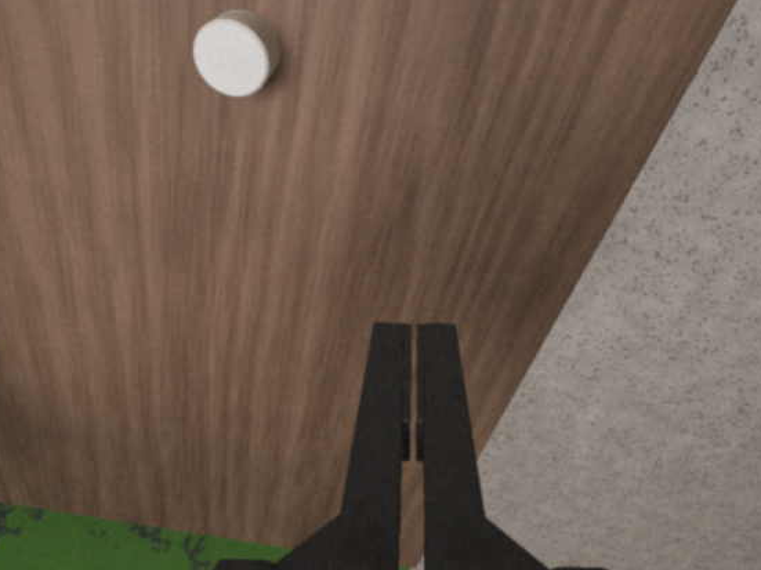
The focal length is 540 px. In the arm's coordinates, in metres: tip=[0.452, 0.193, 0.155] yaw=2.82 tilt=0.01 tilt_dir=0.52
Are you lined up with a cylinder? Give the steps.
Cylinder: at (236, 53)
Going straight down, the gripper lands at: (419, 102)
Error right in the picture ~ -0.073 m
Error up in the picture ~ 0.026 m
Picture right, in the arm's axes = (cos(yaw), sin(yaw)) = (cos(2.82), sin(2.82)) = (-0.949, 0.316)
Picture up, in the arm's axes = (-sin(yaw), cos(yaw)) = (-0.316, -0.949)
Move = error right * picture right + error up * picture up = -0.073 * (-0.949, 0.316) + 0.026 * (-0.316, -0.949) = (0.061, -0.048) m
Goal = tip + move = (0.452, 0.193) + (0.061, -0.048) = (0.513, 0.145) m
Distance to move = sqrt(0.061**2 + (-0.048)**2) = 0.078 m
Lined up (within 0.02 m)? 0.078 >= 0.02, so no
